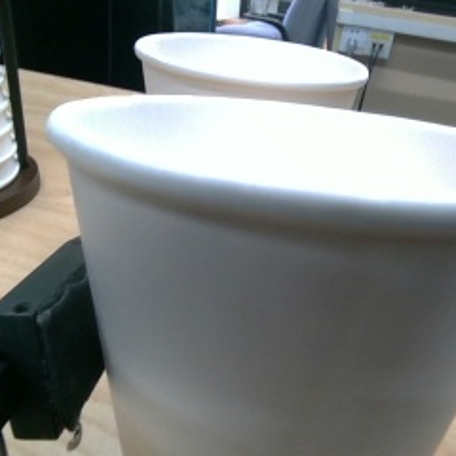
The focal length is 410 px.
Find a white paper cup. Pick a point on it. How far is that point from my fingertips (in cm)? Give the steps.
Where the fingertips would meet: at (286, 251), depth ≈ 11.2 cm
White paper cup: at (280, 80), depth ≈ 12.2 cm
Forward = object depth - fingertip depth = 12.2 - 11.2 = 1.0 cm
Right of the fingertips ≈ -0.1 cm
Down from the fingertips ≈ -5.0 cm
Total distance = √(forward² + right² + down²) = √(1.0² + (-0.1)² + (-5.0)²) = 5.1 cm
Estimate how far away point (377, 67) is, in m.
1.424
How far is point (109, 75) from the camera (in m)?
1.431
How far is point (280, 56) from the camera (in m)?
0.194
